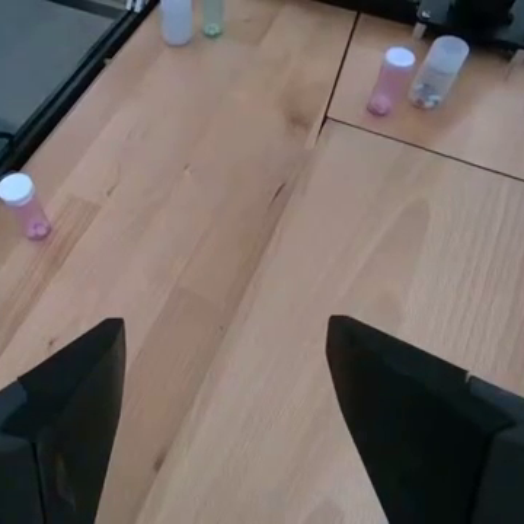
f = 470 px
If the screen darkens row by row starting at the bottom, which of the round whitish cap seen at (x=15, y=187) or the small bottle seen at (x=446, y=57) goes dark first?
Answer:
the round whitish cap
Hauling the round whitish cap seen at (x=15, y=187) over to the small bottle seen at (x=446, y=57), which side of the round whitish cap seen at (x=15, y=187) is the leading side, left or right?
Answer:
right
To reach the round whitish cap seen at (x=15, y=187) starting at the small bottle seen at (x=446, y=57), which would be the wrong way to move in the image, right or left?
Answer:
right
